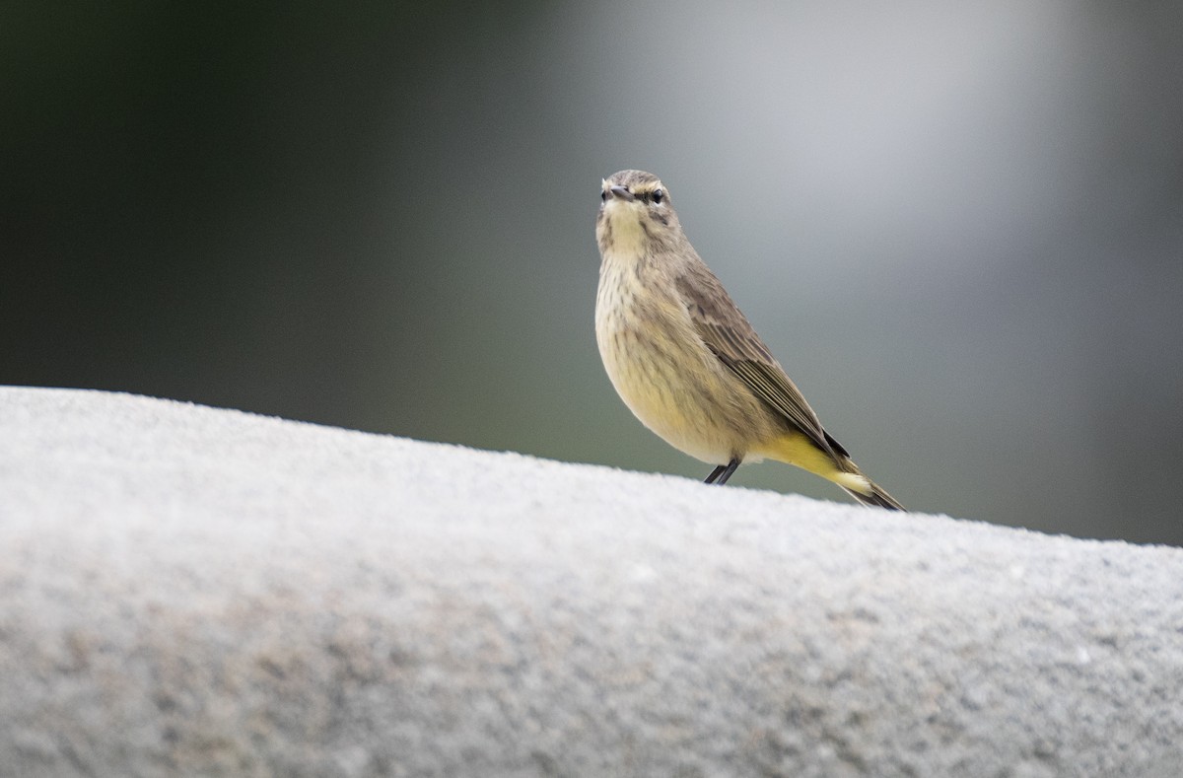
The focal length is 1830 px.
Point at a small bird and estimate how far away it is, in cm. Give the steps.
Pixel: (697, 350)
Opposite edges: (599, 189), (893, 509)
Size in the image = sqrt((893 - 599)^2 + (509 - 189)^2) = 435 px
True size ≈ 11.5 cm
Distance from the camera = focal length * true size / size in the image = 1830 * 11.5 / 435 = 48.4 cm
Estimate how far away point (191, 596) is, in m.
0.306
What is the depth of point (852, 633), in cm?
33.4
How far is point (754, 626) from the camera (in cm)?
32.9
